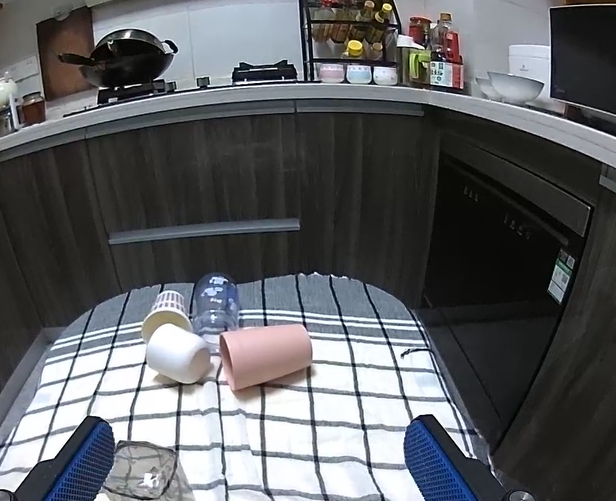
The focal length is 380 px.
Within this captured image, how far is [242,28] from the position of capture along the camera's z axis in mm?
1365

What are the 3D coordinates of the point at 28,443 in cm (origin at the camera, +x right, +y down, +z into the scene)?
(-34.6, 23.0, 34.0)

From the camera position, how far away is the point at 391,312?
0.619m

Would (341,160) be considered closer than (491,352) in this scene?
No

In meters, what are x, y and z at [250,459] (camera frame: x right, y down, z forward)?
(-0.056, 0.218, 0.359)

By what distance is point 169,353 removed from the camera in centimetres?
44.1

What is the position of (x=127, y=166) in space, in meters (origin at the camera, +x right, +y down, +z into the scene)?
(-0.505, -0.258, 1.002)

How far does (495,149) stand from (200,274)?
909 mm

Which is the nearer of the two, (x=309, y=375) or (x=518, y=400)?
(x=309, y=375)

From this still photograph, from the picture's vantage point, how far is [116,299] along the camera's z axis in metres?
0.654

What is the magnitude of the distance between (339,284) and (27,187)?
1006mm

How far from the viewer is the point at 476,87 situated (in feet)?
3.435

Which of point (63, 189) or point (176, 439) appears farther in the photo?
point (63, 189)

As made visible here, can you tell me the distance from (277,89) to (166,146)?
340 mm

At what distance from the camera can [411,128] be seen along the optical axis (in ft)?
3.409

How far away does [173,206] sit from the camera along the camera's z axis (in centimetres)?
107.3

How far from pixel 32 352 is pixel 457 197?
1479 millimetres

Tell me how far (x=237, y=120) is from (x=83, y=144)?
450 mm

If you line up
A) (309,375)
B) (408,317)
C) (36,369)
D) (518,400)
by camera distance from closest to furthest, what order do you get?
1. (309,375)
2. (408,317)
3. (518,400)
4. (36,369)

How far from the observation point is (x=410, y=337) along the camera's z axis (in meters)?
0.557

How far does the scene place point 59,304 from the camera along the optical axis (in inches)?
45.58

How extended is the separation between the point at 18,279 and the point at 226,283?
100.5cm

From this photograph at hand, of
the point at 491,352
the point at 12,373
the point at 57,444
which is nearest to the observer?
the point at 57,444
